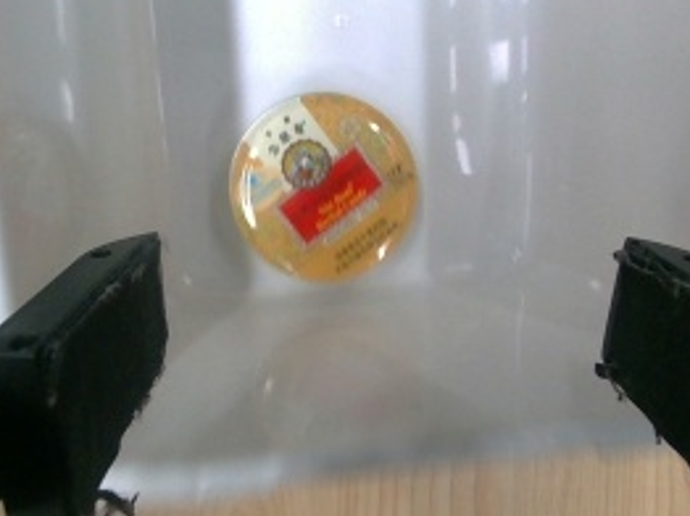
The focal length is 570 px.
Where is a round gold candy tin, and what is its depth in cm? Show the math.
Location: (322, 180)
Opposite edges: (281, 103), (365, 270)
Apparent size = √((365 − 281)² + (270 − 103)²) = 187 px
Real size ≈ 7.1 cm
Depth = focal length × real size / apparent size = 570 × 7.1 / 187 = 21.6 cm
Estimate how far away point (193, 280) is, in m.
0.241
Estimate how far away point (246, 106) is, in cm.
23.3
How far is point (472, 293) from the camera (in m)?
0.245
